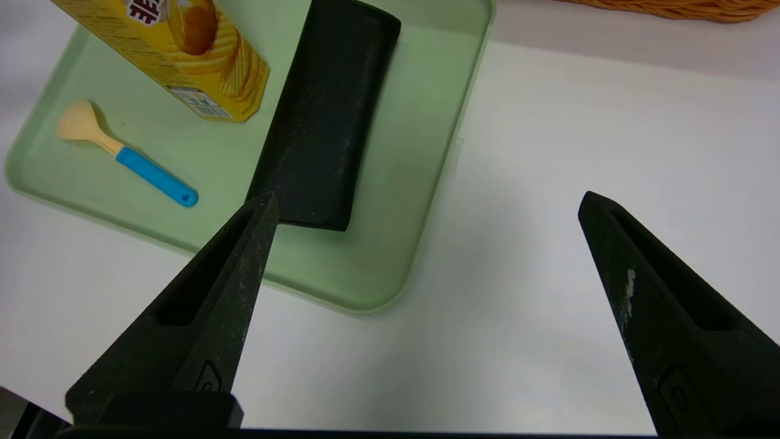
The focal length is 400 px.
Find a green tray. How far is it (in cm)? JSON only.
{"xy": [345, 269], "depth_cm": 27.4}
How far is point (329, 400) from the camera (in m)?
0.255
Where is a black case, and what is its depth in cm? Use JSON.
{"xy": [307, 169], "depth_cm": 25.9}
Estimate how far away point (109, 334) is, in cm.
29.8
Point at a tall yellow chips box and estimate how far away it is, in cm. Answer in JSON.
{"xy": [174, 35], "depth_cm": 23.5}
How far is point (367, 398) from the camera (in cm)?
25.1
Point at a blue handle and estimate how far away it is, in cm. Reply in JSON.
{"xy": [131, 159], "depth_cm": 31.5}
